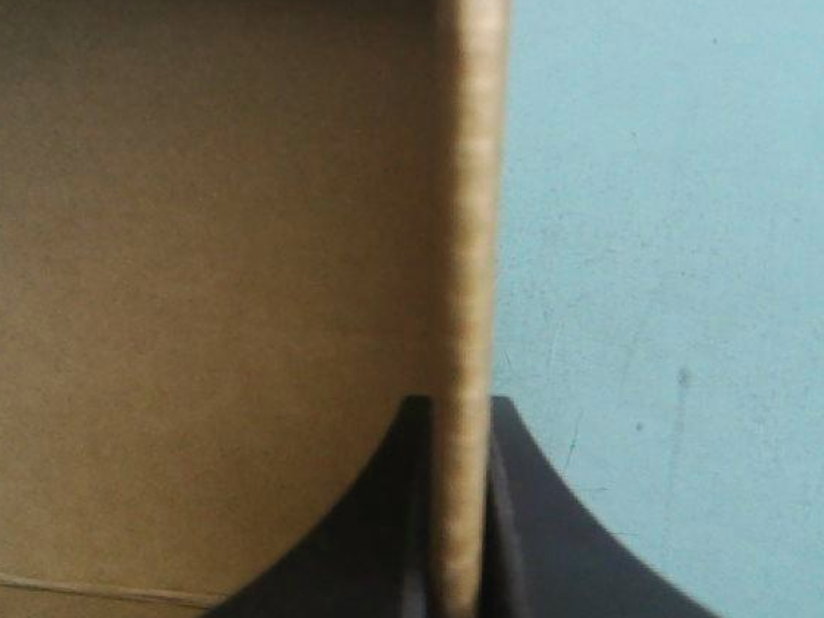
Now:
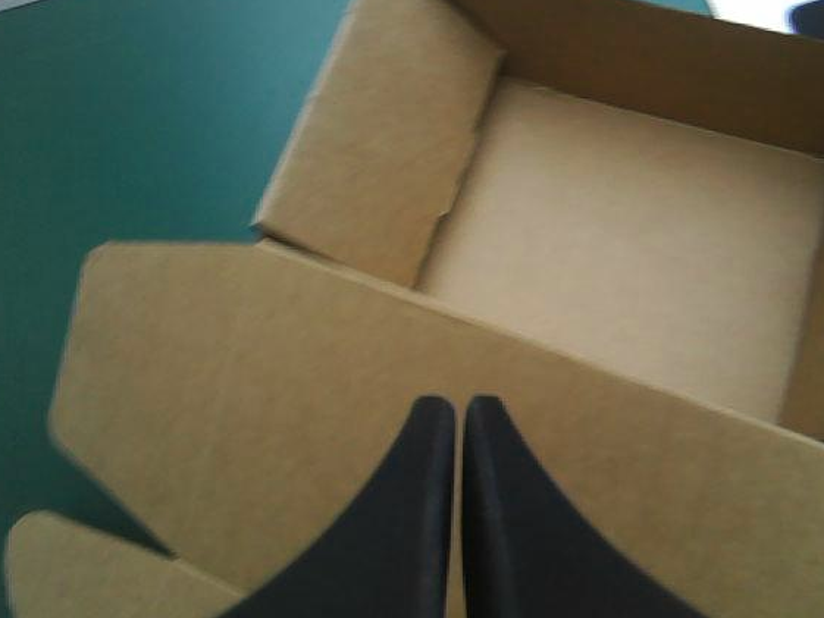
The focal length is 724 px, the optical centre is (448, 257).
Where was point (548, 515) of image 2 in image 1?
on the gripper
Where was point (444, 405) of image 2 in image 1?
on the gripper
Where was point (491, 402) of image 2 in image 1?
on the gripper
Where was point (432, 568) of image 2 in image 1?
on the gripper
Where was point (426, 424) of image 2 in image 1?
on the gripper
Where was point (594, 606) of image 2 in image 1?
on the gripper
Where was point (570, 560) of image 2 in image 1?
on the gripper
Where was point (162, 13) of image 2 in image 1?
out of view
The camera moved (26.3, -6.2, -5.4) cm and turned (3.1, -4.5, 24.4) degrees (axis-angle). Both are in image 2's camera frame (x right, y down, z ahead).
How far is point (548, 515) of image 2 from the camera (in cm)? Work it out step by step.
Match in image 1: it moves with the camera, so can't triangulate
Depth by eye ~ 8.3 cm
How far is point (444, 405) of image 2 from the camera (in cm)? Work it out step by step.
Match in image 1: it moves with the camera, so can't triangulate
Depth by eye ~ 11.4 cm
